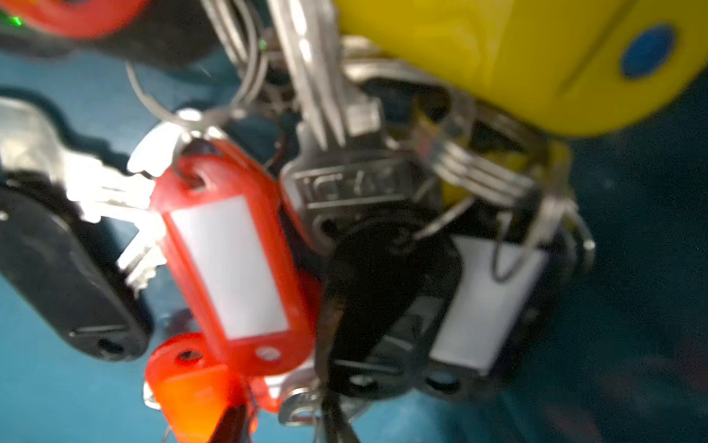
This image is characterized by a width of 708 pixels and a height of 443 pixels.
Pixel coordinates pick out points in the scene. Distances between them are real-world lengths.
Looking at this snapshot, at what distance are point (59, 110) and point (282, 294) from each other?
0.047 metres

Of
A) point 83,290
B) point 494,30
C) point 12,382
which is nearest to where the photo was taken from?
point 494,30

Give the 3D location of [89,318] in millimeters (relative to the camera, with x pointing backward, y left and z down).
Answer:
(-71, 59, 20)

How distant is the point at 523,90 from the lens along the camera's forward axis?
0.156 feet

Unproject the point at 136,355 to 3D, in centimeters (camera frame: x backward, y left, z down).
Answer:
(-8.0, 5.3, 3.1)

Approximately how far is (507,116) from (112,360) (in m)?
0.097

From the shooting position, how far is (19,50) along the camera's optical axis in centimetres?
4.6

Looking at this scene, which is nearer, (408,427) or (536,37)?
(536,37)

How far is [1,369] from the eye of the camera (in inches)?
3.32

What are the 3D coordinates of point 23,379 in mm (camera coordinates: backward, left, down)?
(-87, 94, 42)

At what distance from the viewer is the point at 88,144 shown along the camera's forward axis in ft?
0.181

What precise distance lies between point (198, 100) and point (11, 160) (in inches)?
1.47

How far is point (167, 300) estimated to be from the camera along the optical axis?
0.249 ft

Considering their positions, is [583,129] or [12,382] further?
[12,382]

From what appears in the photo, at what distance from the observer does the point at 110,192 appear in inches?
2.31

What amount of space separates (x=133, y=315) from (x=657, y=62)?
95 mm

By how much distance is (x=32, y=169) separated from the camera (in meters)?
0.055

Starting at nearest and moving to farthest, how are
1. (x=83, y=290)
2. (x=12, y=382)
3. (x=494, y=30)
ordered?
1. (x=494, y=30)
2. (x=83, y=290)
3. (x=12, y=382)

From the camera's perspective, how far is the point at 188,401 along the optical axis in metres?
0.078

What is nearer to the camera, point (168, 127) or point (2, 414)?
point (168, 127)

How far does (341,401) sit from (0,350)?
91 millimetres

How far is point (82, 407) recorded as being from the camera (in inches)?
3.77

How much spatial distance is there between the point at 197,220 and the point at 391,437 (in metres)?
0.088
